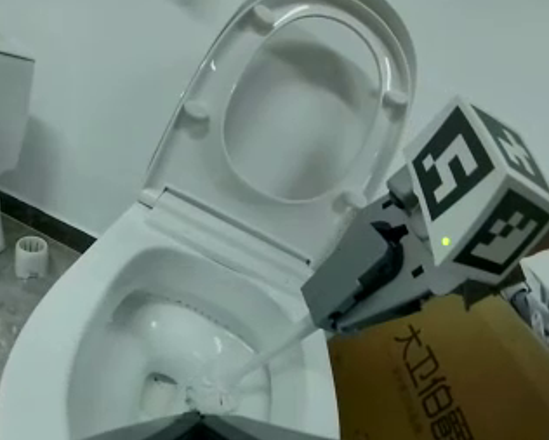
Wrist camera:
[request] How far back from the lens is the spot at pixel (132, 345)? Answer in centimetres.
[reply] I'd estimate 36.3 centimetres.
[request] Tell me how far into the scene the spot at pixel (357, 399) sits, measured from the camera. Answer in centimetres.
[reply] 64.0 centimetres.
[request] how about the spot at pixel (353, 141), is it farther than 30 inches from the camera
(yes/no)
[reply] No
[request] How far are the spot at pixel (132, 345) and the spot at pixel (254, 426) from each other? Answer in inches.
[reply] Just about 15.3 inches.
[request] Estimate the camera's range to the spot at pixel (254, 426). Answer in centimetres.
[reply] Its depth is about 8.1 centimetres.
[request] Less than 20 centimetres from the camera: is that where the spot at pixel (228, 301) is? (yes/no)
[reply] No
